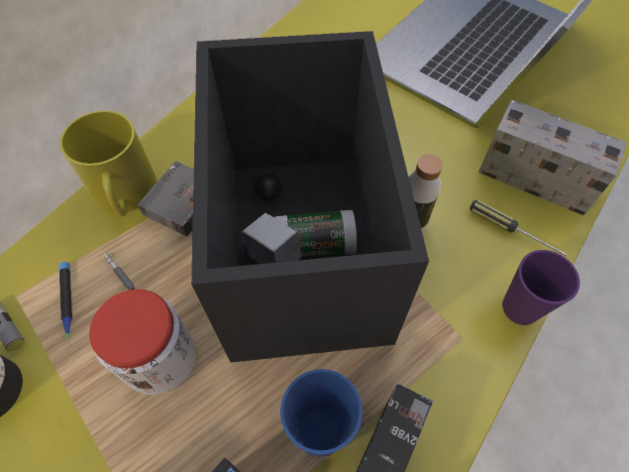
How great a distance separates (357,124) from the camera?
26.84 inches

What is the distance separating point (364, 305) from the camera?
50.1 centimetres

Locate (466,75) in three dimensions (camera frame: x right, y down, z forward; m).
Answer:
(0.254, -0.268, 0.842)

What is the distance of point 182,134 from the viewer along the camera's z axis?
794 mm

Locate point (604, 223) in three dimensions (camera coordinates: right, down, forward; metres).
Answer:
(1.021, -0.044, 1.756)

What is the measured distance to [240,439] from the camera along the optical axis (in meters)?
0.566

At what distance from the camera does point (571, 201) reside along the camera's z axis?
0.707 m

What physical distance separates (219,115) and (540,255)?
0.416 meters

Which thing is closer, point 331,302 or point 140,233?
point 331,302

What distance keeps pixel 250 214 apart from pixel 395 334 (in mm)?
266

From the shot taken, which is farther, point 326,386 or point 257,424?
point 257,424

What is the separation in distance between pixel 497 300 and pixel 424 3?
59.4cm

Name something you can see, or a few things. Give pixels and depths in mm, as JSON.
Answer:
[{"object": "bottle", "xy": [426, 186], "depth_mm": 613}, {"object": "battery", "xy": [2, 324], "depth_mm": 616}, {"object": "cup", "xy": [321, 412], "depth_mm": 577}, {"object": "jar", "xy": [143, 341], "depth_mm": 508}]

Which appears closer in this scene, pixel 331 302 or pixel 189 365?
pixel 331 302

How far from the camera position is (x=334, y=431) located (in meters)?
0.566

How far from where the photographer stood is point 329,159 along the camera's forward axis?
2.473 ft

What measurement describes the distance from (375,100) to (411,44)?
411 mm

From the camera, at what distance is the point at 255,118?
0.667 m
